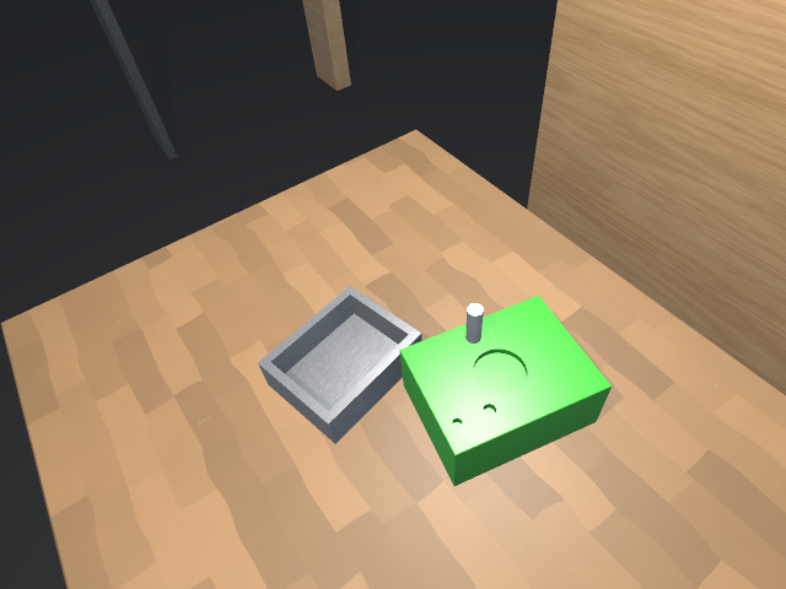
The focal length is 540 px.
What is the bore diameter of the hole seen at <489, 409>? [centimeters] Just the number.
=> 0.9
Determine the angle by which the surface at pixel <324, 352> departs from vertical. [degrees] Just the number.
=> 90
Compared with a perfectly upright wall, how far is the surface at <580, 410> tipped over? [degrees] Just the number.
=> 0
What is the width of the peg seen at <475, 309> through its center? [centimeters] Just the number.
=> 1.2
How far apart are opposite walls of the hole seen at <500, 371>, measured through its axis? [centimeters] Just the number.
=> 3.9
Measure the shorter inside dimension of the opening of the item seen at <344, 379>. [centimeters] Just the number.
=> 6.9
